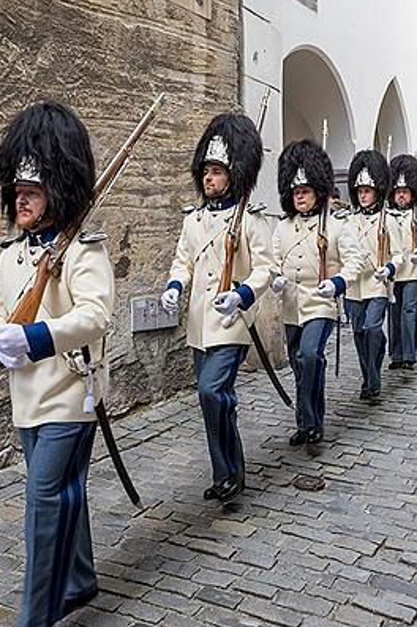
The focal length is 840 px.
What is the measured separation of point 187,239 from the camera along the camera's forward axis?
440 centimetres

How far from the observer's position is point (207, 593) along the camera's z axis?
10.9 ft

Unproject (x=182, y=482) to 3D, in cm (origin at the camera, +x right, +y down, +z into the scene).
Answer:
(-14, 90, 456)

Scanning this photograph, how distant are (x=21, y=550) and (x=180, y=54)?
12.4 ft

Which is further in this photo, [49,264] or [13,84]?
[13,84]

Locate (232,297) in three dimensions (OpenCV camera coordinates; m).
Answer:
(0.11, -0.08, 3.92)

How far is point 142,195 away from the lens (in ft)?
18.7

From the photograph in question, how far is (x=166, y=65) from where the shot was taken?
5856 millimetres

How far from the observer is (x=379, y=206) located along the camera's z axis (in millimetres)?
7107

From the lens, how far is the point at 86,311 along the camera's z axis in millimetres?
2754

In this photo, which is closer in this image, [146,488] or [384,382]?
[146,488]

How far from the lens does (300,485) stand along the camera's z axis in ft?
14.8

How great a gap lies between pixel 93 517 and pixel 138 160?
2586 mm

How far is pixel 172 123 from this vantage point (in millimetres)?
6016

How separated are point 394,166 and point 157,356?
3839mm

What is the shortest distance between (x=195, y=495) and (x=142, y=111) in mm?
2669

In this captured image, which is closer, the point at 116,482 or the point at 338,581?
the point at 338,581

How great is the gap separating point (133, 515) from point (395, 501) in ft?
4.37

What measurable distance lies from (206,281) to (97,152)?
4.87 feet

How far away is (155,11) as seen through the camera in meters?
5.67

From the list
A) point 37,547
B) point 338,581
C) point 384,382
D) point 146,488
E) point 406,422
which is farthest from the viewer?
point 384,382

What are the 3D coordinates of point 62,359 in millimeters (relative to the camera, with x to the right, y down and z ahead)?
(-496, 154, 2842)

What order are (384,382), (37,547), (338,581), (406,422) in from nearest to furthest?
(37,547), (338,581), (406,422), (384,382)
